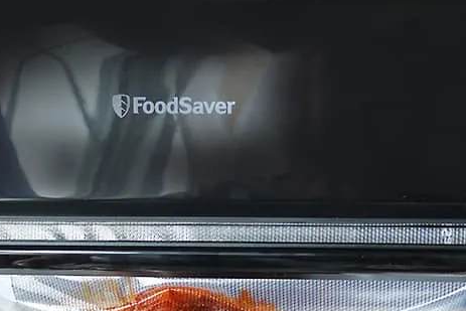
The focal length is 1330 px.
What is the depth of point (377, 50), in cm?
70.1
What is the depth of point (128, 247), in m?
0.734
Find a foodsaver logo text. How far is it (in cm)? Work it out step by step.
Location: (169, 106)
Opposite edges: (112, 105), (234, 108)
Size in pixels = √((234 − 112)² + (108 − 105)²) = 122 px
Actual size ≈ 6.5 cm
Distance from the camera = focal length × actual size ÷ size in pixels = 1330 × 6.5 ÷ 122 = 70.9 cm
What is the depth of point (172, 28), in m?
0.707
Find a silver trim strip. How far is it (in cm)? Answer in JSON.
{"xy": [240, 231], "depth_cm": 72.7}
